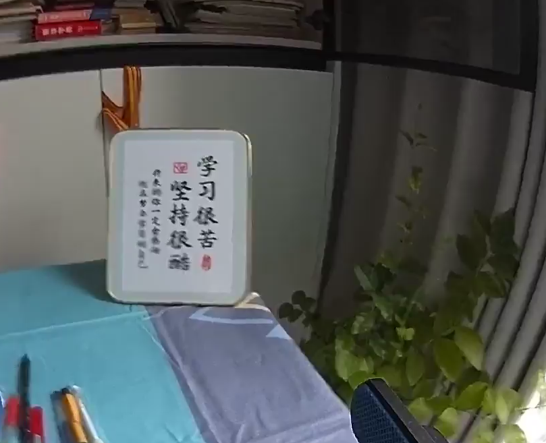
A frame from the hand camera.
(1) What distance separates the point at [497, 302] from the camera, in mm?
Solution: 682 millimeters
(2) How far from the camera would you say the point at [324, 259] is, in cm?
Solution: 113.3 centimeters
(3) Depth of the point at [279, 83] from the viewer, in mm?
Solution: 885 millimeters
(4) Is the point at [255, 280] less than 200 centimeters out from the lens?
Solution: yes
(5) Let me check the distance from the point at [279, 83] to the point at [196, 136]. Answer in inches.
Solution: 15.6 inches
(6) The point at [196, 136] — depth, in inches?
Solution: 22.0 inches
